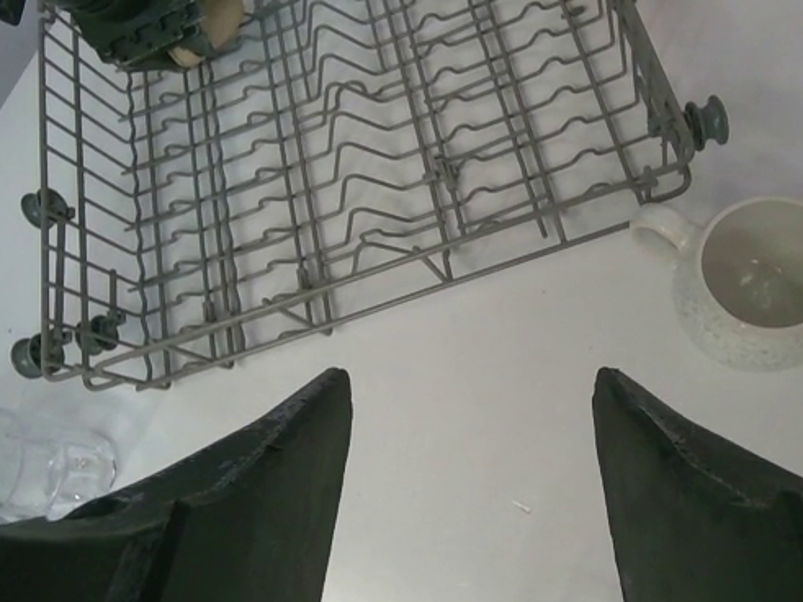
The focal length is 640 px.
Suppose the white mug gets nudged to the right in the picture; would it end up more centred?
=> no
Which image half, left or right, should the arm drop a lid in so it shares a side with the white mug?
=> right
